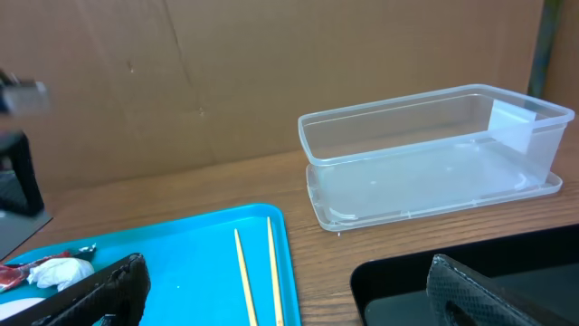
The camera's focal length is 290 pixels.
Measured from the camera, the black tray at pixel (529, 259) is 0.274 m away.
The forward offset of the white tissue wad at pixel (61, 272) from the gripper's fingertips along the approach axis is 0.189 m.
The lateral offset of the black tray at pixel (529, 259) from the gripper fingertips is 0.228 m right.
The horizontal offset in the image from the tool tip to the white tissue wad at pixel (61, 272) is 0.273 m left.
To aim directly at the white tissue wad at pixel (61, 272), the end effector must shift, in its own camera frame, down.
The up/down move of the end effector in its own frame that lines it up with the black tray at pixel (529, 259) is 0.127 m down.
